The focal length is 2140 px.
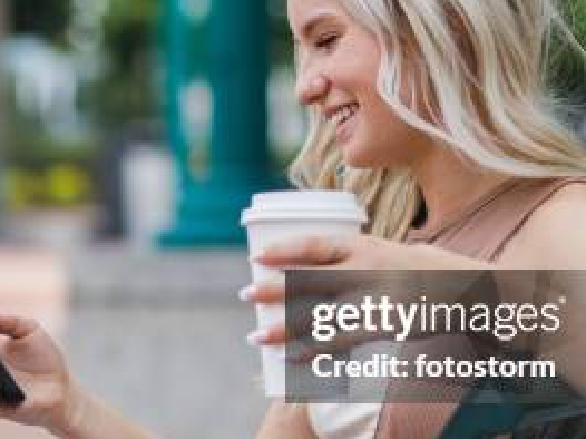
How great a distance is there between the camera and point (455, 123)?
1.94 m

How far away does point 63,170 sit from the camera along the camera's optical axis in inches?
1452

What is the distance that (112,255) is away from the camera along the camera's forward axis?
668cm

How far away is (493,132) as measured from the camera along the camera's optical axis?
198cm

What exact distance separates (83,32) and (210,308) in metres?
36.7

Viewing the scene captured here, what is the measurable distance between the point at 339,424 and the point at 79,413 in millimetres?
265

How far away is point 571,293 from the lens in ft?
6.01

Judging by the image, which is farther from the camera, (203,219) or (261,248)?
(203,219)

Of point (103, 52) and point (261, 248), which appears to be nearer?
point (261, 248)

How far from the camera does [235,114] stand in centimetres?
726

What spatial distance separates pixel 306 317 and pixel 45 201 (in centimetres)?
3436

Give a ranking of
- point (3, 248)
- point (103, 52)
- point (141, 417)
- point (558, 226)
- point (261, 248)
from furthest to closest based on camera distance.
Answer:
point (103, 52) > point (3, 248) > point (141, 417) > point (558, 226) > point (261, 248)

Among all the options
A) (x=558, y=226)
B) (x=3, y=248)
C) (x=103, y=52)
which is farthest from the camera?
(x=103, y=52)

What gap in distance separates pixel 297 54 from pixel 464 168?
0.67ft

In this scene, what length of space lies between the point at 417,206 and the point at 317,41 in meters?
0.28

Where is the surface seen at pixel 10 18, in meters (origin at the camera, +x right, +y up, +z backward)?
(-5.45, 3.87, -40.94)

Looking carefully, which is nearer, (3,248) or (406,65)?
(406,65)

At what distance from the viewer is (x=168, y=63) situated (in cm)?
1275

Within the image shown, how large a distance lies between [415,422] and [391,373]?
16 centimetres

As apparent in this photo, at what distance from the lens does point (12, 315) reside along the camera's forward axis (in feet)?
6.80

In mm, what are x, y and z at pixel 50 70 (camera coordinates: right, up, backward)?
(-8704, 5356, -76285)

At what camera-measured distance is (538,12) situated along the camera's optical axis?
200 centimetres

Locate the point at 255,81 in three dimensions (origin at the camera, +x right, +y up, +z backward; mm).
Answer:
(-128, 467, -7233)
